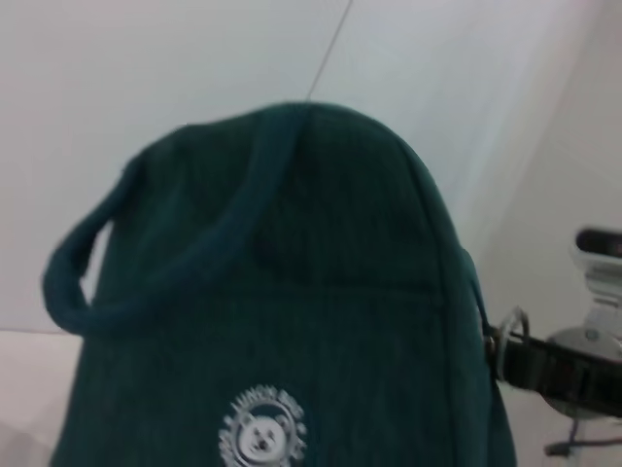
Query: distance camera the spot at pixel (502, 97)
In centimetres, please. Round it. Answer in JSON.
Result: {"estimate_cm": 117}
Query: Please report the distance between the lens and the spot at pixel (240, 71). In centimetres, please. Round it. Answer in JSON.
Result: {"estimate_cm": 58}
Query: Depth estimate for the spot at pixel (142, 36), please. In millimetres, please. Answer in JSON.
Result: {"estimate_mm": 485}
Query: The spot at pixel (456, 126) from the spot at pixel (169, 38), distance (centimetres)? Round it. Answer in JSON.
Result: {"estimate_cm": 66}
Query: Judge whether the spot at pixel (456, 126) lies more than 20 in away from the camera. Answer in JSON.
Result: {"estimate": true}
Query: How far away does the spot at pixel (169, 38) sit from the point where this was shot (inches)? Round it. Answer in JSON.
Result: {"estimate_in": 20}
